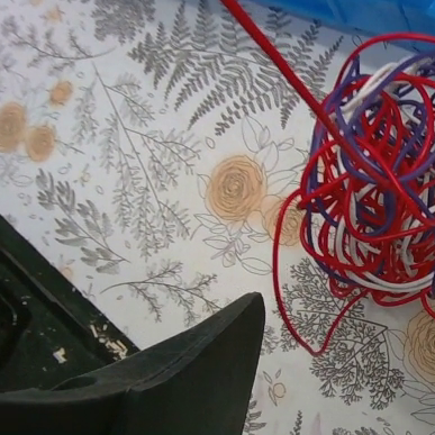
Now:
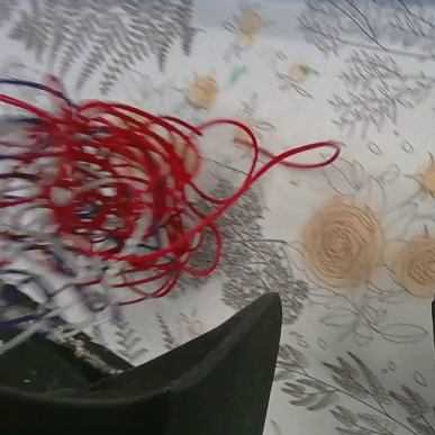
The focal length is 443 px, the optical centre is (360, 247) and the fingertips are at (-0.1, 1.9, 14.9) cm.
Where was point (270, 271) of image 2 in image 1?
[366, 352]
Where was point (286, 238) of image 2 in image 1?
[389, 324]
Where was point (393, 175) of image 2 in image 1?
out of view
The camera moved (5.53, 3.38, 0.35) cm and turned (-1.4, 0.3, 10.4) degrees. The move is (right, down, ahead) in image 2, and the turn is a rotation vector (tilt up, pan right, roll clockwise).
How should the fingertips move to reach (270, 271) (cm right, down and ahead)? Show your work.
Same point in image 1: (366, 352)
Lens distortion: small
With the camera's turn undone = (366, 352) rotated by (1.4, -0.3, -10.4) degrees = (381, 338)
Parallax in x = 381 − 270 = 111 px
Pixels from centre = 381 − 360 = 21 px
Depth = (focal length × move right − pixels from centre × move ahead) ÷ parallax = (443 × 5.53 − 21 × 0.35) ÷ 111 = (2449.79 − 7.35) ÷ 111 = 2442.44 ÷ 111 = 22.0 cm
Right of the camera = (x − centre x) × depth ÷ focal length = (270 − 360) × 22.0 ÷ 443 = -4.5 cm
Down from the camera = (y − centre y) × depth ÷ focal length = (271 − 247) × 22.0 ÷ 443 = 1.2 cm
Offset = (right, down, depth) − fingertips = (-4.5, 1.2, 22.0) − (-0.1, 1.9, 14.9) = (-4.4, -0.7, 7.1) cm
Would closing now pinch that exact spot? no
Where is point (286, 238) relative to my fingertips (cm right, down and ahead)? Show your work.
Same point in image 1: (389, 324)
Lens distortion: small
With the camera's turn undone = (389, 324) rotated by (1.4, -0.3, -10.4) degrees = (399, 307)
Parallax in x = 399 − 286 = 113 px
Pixels from centre = 399 − 360 = 39 px
Depth = (focal length × move right − pixels from centre × move ahead) ÷ parallax = (443 × 5.53 − 39 × 0.35) ÷ 113 = (2449.79 − 13.65) ÷ 113 = 2436.14 ÷ 113 = 21.6 cm
Right of the camera = (x − centre x) × depth ÷ focal length = (286 − 360) × 21.6 ÷ 443 = -3.6 cm
Down from the camera = (y − centre y) × depth ÷ focal length = (238 − 247) × 21.6 ÷ 443 = -0.4 cm
Offset = (right, down, depth) − fingertips = (-3.6, -0.4, 21.6) − (-0.1, 1.9, 14.9) = (-3.5, -2.3, 6.7) cm
Would closing now pinch that exact spot? no
